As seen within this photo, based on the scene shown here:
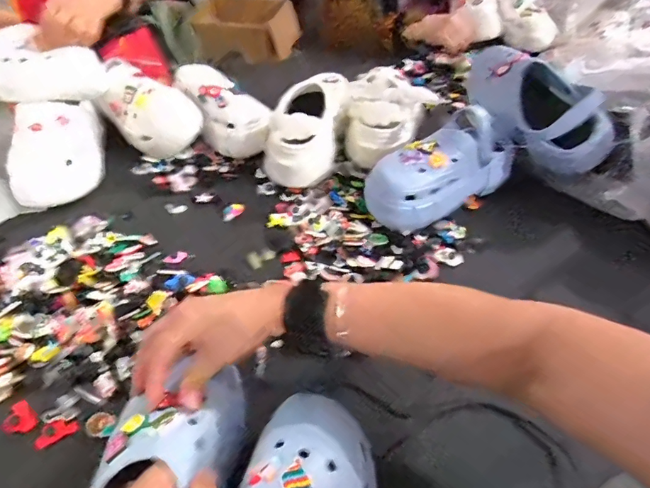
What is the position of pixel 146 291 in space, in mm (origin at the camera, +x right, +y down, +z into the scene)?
(-222, 59, 569)

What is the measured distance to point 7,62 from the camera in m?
0.691

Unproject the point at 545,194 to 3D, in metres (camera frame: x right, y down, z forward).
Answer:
(0.343, -0.077, 0.711)

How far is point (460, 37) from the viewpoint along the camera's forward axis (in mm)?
1163

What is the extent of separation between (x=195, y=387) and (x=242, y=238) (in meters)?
0.306

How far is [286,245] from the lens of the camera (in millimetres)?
638

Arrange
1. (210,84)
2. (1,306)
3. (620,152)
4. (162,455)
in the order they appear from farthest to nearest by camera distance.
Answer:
(210,84) > (620,152) > (1,306) > (162,455)

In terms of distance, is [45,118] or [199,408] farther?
[45,118]

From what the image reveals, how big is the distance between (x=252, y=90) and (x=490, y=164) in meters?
1.174

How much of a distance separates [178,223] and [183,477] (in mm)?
412

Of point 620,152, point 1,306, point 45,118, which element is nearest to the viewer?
point 1,306

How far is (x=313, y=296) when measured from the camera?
392 mm

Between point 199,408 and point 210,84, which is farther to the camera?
point 210,84

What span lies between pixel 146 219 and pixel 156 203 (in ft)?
0.102

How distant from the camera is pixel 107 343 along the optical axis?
20.15 inches

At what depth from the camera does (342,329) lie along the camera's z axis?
39.2 centimetres

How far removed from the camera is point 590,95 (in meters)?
0.648

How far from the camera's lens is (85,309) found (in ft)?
1.826

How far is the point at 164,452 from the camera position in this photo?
355 mm

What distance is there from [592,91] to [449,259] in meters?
0.317

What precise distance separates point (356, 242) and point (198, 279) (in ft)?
0.719

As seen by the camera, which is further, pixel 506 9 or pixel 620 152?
pixel 506 9

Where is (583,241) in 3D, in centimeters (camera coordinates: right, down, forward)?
(40.4, -0.4, 71.4)
